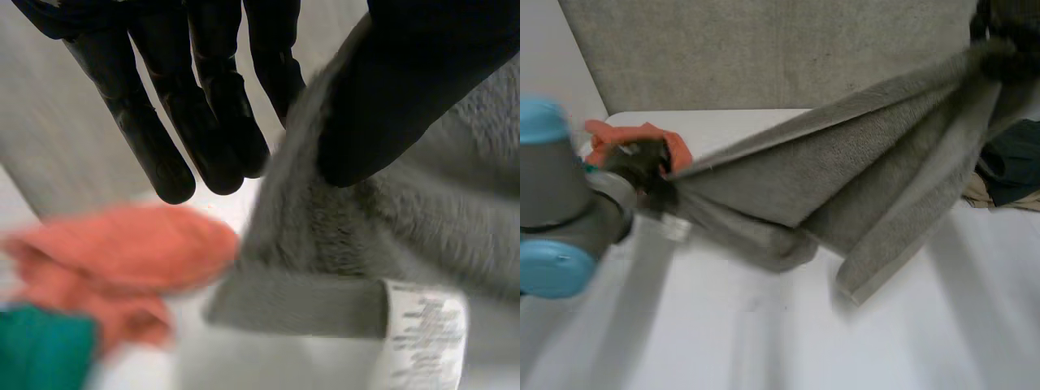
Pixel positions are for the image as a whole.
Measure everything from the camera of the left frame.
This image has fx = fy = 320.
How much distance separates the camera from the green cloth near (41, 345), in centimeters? It's 25.7 cm away.
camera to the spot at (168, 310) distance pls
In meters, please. About 0.297 m from the camera.
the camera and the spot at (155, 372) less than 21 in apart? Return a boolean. true
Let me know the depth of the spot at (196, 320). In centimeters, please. I'd estimate 28.2 cm.
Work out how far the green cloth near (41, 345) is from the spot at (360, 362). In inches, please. Estimated: 9.9 in.
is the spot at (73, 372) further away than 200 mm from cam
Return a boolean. true
